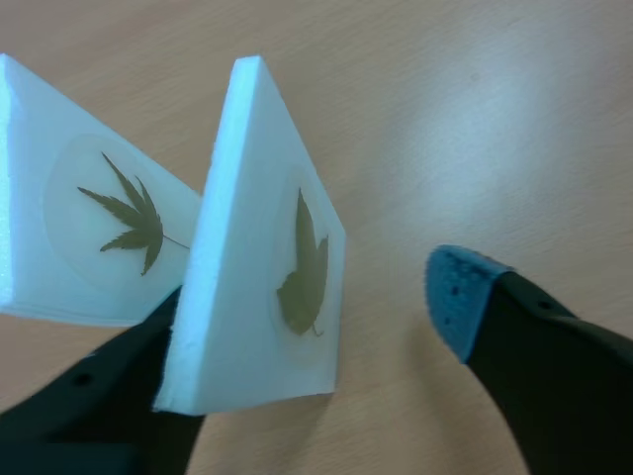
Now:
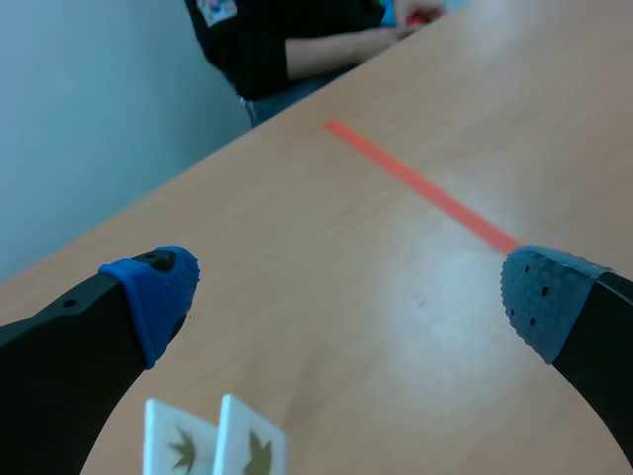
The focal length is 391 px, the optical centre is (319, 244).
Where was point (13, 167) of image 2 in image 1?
out of view
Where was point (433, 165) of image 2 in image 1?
out of view
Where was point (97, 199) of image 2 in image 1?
out of view
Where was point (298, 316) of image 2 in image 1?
[378, 44]
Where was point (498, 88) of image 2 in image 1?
out of view
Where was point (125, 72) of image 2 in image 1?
out of view
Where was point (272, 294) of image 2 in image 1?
[325, 0]
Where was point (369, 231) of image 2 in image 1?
out of view
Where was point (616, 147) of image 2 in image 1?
out of view
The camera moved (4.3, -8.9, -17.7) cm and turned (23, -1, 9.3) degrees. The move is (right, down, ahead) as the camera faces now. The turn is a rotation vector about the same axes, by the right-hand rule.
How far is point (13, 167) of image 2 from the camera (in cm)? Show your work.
In image 1: out of view, so can't triangulate
Depth ≈ 76.6 cm
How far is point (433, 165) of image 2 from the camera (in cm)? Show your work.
In image 1: out of view, so can't triangulate
Depth ≈ 45.6 cm
